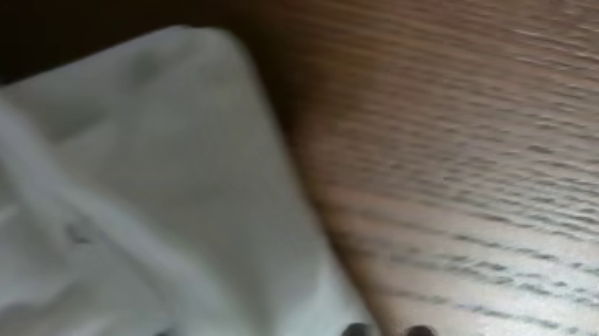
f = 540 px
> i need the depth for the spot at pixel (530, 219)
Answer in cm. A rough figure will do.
About 13 centimetres.
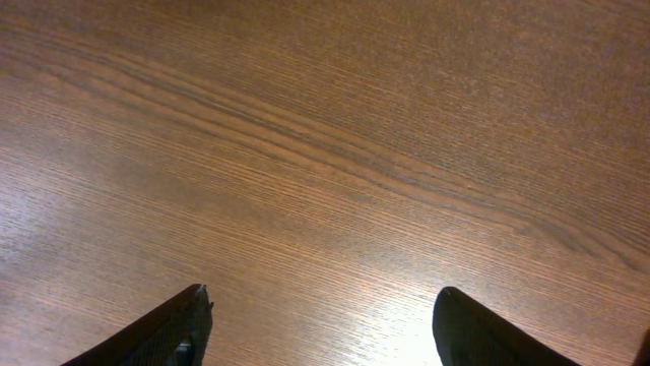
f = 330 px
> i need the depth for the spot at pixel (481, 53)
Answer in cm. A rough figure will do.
About 24 centimetres.
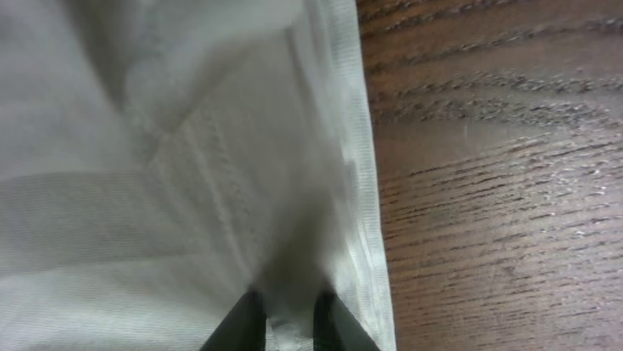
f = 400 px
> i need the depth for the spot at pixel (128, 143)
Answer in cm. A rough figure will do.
About 8 centimetres.
